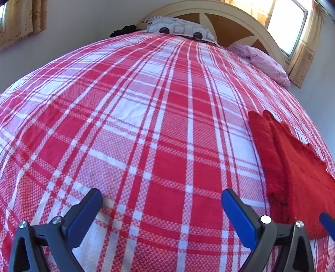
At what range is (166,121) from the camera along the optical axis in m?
0.183

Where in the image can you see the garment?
(302, 175)

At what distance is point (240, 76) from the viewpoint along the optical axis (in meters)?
0.496

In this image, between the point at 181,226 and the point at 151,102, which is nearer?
the point at 181,226

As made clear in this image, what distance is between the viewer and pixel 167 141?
0.527 ft

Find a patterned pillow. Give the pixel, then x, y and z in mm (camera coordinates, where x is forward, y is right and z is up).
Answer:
(179, 29), at (862, 99, 813)

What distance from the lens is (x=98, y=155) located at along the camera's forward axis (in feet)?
0.412

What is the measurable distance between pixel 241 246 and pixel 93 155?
0.554ft

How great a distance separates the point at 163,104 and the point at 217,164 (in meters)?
0.113

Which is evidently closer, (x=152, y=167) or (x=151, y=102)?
(x=152, y=167)

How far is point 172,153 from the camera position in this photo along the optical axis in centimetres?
15.0

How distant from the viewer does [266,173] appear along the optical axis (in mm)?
159

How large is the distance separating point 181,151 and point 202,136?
41 mm

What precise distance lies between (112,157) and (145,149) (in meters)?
0.035

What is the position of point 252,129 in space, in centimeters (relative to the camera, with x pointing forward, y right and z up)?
(20.7, 14.1, 1.3)

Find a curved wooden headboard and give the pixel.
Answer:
(223,16)

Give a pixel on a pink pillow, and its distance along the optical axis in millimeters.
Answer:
(262, 62), 861 millimeters

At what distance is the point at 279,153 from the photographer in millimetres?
153

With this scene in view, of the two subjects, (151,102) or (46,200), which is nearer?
(46,200)

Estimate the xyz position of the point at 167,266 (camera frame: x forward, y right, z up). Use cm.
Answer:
(7.3, 0.2, -9.6)

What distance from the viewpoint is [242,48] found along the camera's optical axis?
98.8cm
